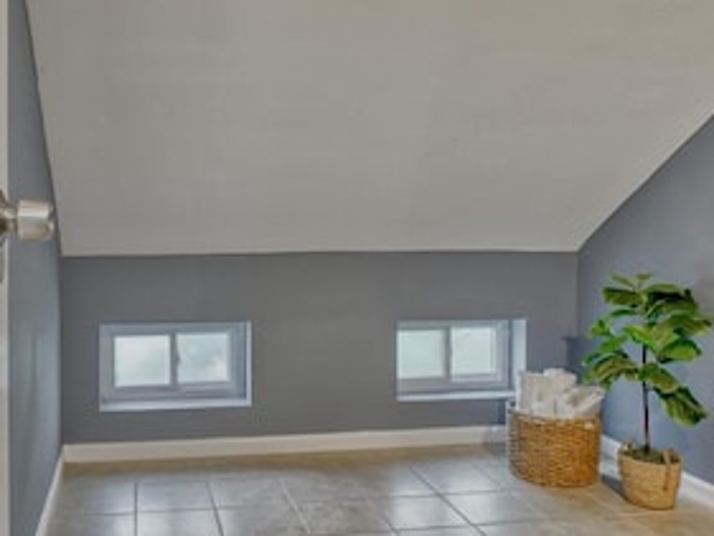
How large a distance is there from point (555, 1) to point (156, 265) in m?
1.93

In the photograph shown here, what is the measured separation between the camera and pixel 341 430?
357 cm

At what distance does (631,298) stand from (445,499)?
41.4 inches

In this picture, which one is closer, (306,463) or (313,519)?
(313,519)

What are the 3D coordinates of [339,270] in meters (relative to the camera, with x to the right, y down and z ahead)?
(-0.10, 0.01, 3.52)

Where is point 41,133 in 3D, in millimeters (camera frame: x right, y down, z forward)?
(-1075, -460, 2451)

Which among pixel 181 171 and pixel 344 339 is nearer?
pixel 181 171

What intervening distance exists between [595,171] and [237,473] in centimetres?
195

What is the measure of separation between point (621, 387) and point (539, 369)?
40 cm

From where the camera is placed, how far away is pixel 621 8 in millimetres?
2477

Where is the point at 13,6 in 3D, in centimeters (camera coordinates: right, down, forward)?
(-93, -71, 192)

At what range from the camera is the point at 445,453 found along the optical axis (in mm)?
3590

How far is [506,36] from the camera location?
8.24ft

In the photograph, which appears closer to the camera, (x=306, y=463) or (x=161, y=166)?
(x=161, y=166)

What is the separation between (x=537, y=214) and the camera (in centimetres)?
349

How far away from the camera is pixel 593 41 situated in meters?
2.60

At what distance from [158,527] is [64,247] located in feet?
4.01

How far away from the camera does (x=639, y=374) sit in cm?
294

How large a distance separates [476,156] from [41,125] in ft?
5.37

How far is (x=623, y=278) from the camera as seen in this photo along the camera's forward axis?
329cm

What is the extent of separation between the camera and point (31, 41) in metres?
2.16
